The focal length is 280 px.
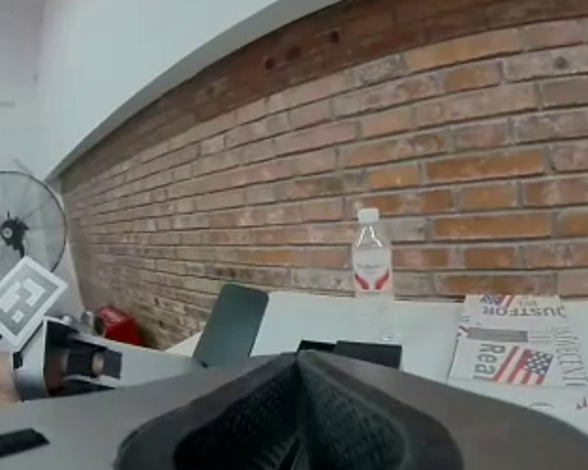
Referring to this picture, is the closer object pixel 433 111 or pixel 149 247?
pixel 433 111

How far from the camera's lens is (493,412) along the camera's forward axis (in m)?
0.062

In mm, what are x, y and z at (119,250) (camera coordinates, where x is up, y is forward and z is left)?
(-99, 1435, 965)

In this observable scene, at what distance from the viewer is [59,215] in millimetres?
2122

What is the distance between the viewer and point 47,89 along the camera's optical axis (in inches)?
59.93

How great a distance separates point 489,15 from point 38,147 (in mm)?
2890

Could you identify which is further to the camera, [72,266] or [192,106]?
[72,266]

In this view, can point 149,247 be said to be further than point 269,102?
Yes

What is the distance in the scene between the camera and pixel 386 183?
588 millimetres

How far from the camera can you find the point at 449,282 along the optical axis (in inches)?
21.63

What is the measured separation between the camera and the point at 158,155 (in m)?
1.051

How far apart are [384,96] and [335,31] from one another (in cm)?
21.1

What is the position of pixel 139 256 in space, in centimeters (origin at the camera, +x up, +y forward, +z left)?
(-11.3, 129.4, 75.1)

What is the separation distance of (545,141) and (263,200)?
0.670 m

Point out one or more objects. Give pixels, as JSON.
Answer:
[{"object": "pedestal fan", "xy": [8, 228]}]

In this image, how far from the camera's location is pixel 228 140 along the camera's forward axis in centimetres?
82.2

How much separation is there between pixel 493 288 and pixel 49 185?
10.016 feet

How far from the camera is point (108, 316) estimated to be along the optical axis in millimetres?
1317
